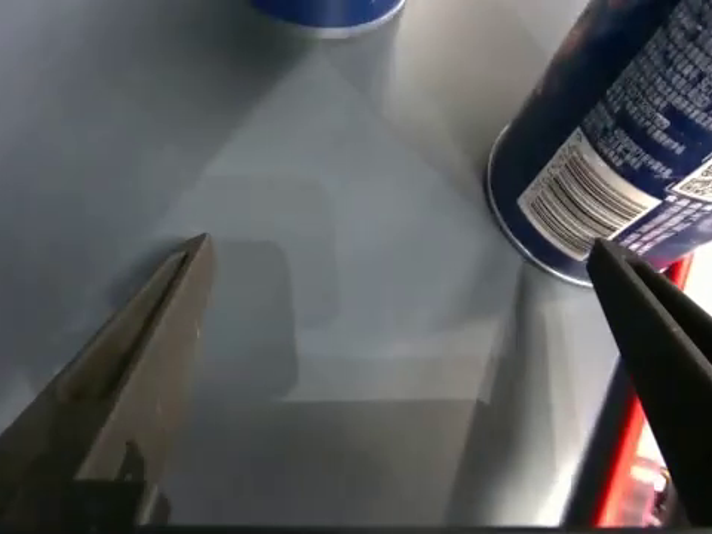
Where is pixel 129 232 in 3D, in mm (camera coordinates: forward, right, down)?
(137, -63, -10)

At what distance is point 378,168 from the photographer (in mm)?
149

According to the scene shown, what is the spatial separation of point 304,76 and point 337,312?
0.08 m

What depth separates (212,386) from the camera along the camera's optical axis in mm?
122

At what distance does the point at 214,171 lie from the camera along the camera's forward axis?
14.6 centimetres

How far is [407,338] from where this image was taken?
0.13m

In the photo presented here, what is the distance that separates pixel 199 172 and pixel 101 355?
2.92 inches

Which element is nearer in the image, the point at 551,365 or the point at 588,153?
the point at 588,153

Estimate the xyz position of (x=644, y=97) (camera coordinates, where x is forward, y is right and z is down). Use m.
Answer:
(0.091, 0.055, -0.032)

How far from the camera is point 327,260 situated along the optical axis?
137 millimetres

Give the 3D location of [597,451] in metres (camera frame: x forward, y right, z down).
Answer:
(0.122, 0.062, 0.048)

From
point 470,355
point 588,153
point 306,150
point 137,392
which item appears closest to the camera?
point 137,392

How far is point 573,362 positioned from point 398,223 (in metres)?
0.06

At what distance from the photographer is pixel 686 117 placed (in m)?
0.09

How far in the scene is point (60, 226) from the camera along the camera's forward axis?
0.449 ft

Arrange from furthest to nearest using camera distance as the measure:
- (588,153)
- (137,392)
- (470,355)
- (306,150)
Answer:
(306,150) → (470,355) → (588,153) → (137,392)

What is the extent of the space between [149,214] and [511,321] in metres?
0.11

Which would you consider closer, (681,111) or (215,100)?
(681,111)

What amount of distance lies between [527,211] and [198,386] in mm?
98

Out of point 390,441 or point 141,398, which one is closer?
point 141,398

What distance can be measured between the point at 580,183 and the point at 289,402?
0.09 meters

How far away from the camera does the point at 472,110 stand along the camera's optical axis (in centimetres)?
16.0

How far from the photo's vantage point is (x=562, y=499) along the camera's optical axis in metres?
0.12
